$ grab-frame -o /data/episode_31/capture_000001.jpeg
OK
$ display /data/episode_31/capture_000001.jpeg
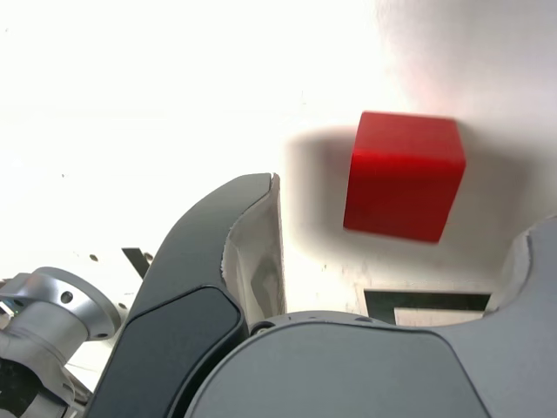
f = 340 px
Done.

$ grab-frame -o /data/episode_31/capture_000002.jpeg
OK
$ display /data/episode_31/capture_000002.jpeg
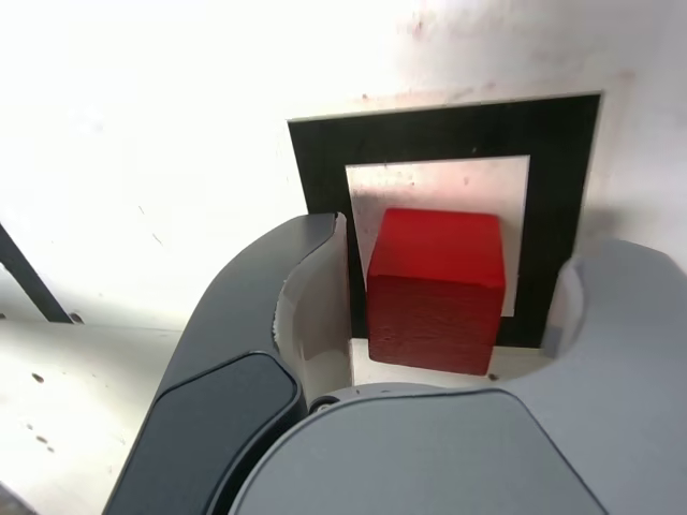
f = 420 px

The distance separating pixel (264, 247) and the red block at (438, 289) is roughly 5.4 centimetres.
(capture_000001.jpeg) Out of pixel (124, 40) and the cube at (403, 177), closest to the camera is the cube at (403, 177).
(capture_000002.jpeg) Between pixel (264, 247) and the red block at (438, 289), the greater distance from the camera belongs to the red block at (438, 289).
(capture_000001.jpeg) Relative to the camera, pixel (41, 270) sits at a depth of 33.4 centimetres.
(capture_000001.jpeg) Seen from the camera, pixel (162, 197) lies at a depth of 23.2 centimetres.
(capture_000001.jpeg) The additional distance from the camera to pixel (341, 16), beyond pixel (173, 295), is 6.6 centimetres.
